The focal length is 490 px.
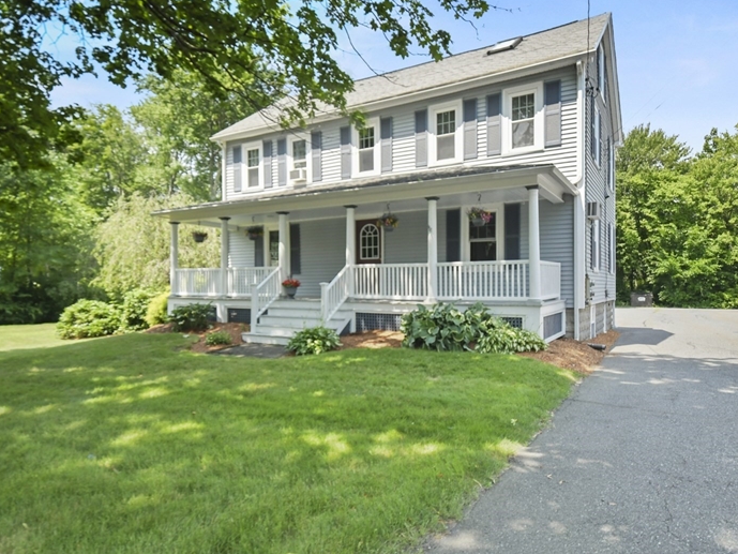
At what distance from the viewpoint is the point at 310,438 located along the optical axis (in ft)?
14.8

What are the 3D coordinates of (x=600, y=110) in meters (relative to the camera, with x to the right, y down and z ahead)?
(6.52, -4.66, 13.38)

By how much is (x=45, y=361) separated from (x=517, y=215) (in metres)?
10.3

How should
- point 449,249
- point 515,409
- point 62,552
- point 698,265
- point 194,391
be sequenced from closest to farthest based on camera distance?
point 62,552 < point 515,409 < point 194,391 < point 449,249 < point 698,265

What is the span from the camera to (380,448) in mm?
4201

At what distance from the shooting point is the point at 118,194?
32914mm

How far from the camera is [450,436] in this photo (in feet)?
14.6

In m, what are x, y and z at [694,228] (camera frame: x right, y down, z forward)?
(22.51, -3.32, 32.45)

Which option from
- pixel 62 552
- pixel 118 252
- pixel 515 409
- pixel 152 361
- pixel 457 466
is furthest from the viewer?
pixel 118 252

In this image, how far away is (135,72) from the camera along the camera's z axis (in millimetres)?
5908

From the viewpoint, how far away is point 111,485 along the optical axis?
3548 millimetres

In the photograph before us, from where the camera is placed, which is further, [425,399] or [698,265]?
[698,265]

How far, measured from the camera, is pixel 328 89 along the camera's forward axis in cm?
599

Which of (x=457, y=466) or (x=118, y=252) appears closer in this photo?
(x=457, y=466)

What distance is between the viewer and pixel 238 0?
5414 millimetres

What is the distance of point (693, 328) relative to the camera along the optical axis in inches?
629

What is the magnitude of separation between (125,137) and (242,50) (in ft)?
92.2

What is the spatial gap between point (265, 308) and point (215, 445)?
799cm

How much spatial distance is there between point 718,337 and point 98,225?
27.5m

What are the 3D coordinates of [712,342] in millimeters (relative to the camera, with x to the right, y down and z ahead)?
(8825, 1677, 12016)

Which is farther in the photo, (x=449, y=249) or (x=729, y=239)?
(x=729, y=239)

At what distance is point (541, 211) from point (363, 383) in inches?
282

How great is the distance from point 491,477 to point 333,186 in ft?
37.4
